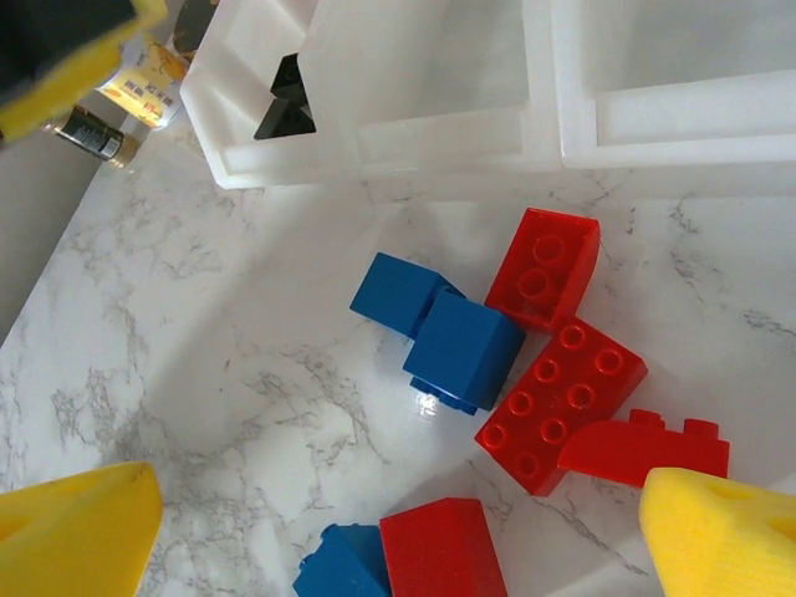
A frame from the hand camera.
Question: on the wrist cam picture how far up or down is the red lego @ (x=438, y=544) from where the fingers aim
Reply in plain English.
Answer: In the wrist camera image, the vertical offset of the red lego @ (x=438, y=544) from the gripper's pointing line is 81 millimetres down.

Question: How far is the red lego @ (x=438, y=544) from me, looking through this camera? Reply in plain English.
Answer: From the viewpoint of this photo, the red lego @ (x=438, y=544) is 176 millimetres away.

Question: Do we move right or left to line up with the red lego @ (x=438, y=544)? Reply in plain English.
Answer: To grasp the red lego @ (x=438, y=544), the jaws have to slide right.

